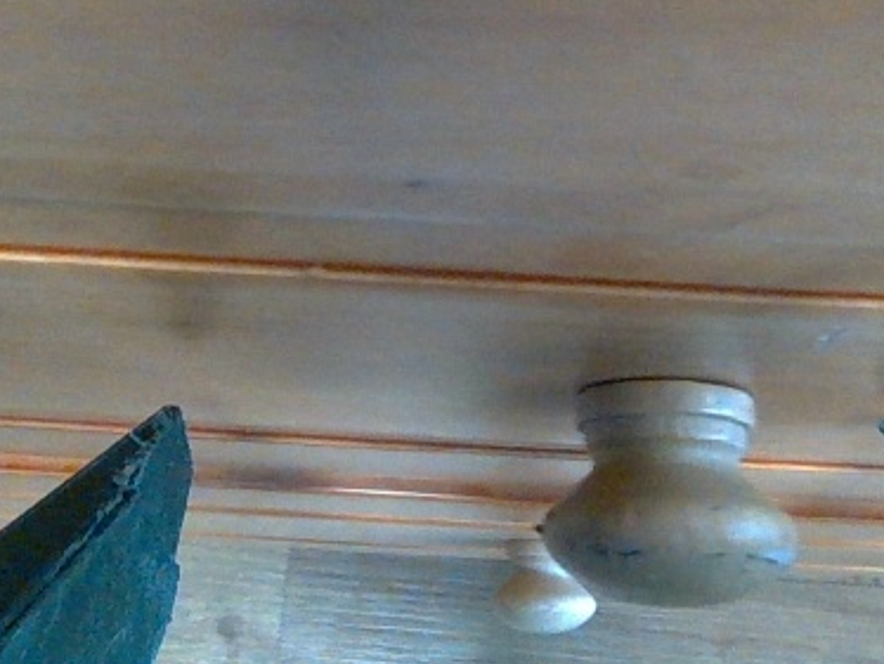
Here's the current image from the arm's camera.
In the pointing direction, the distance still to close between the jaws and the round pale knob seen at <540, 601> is 3 in.
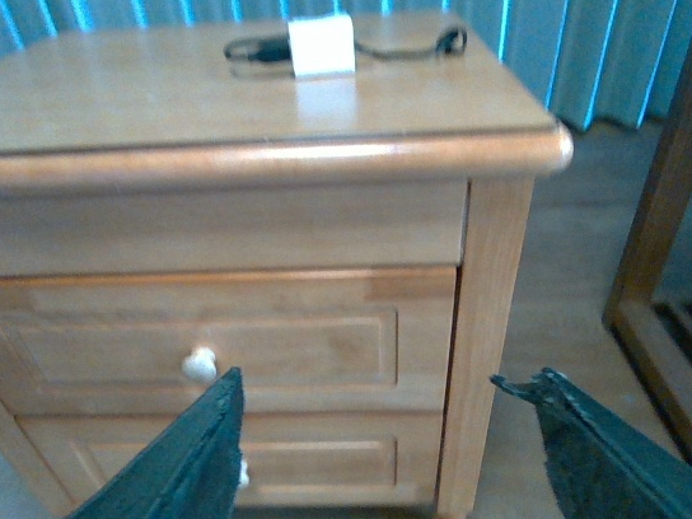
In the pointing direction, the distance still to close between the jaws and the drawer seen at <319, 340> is 9 in.
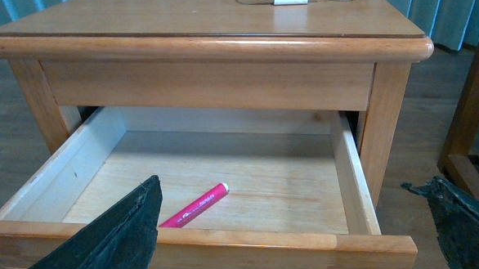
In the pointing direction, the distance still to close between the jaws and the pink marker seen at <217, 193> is 9 in.
